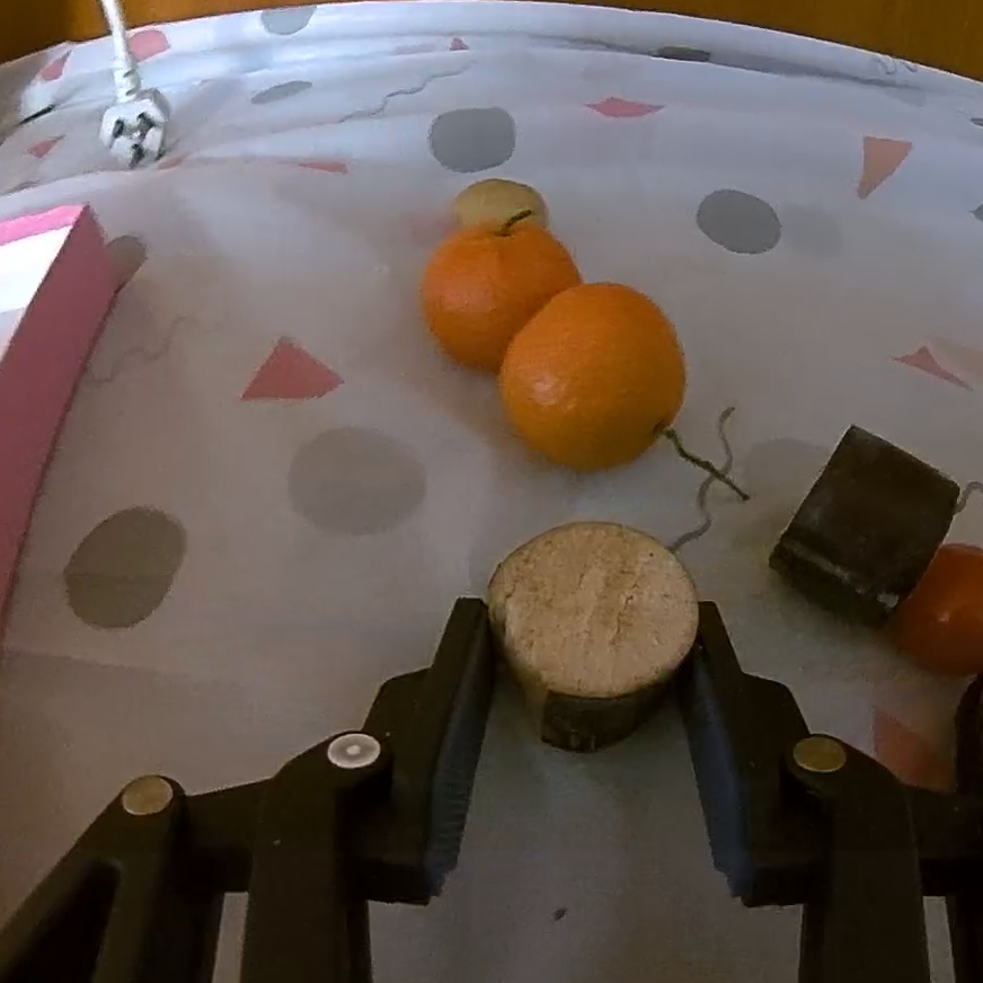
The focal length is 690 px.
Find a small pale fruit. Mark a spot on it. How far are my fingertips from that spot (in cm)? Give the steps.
Where the fingertips would meet: at (580, 618), depth ≈ 13.1 cm
Small pale fruit: at (496, 198), depth ≈ 19.2 cm
Ahead = object depth − fingertip depth = 19.2 − 13.1 = 6.1 cm
Right of the fingertips ≈ -2.4 cm
Down from the fingertips ≈ -10.4 cm
Straight-line distance = √(ahead² + right² + down²) = √(6.1² + (-2.4)² + (-10.4)²) = 12.3 cm
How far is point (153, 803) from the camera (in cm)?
6.0
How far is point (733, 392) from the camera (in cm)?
17.7
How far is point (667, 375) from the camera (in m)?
0.143
